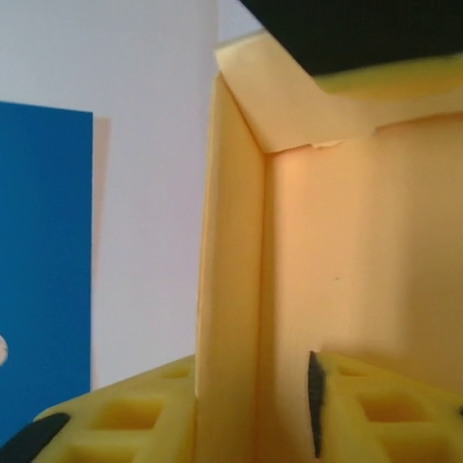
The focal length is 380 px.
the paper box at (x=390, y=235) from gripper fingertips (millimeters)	54
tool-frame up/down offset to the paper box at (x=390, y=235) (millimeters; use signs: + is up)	22
